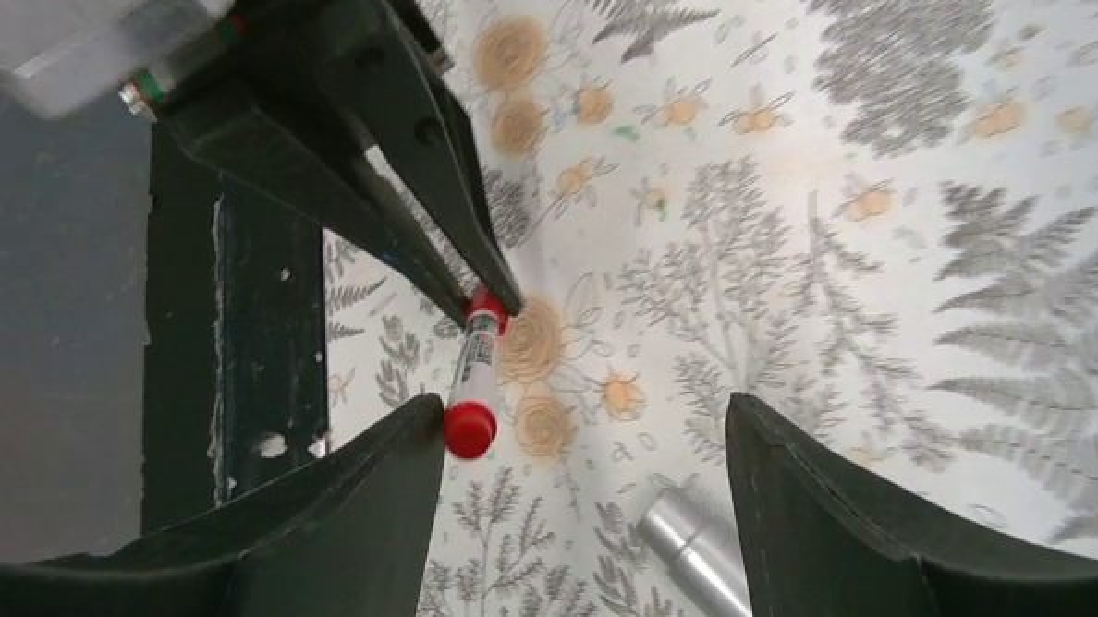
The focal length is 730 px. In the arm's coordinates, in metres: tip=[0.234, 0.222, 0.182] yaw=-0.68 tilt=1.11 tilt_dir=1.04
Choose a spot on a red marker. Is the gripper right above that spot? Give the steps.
Red marker: pixel (470, 420)
Where the gripper would land: (704, 444)
Offset right in the picture ≈ -0.017 m
Offset up in the picture ≈ -0.002 m
Picture right, in the arm's axes = (cos(yaw), sin(yaw)) = (cos(-0.68), sin(-0.68)) = (0.778, -0.629)
Picture up, in the arm's axes = (-sin(yaw), cos(yaw)) = (0.629, 0.778)
Move = offset right · picture right + offset up · picture up = -0.017 · (0.778, -0.629) + (-0.002) · (0.629, 0.778) = (-0.014, 0.009) m
Goal = tip + move = (0.234, 0.222) + (-0.014, 0.009) = (0.220, 0.231) m
Length of the move = √((-0.014)² + 0.009²) = 0.017 m
Lined up (within 0.02 m)? 0.017 < 0.02, so yes
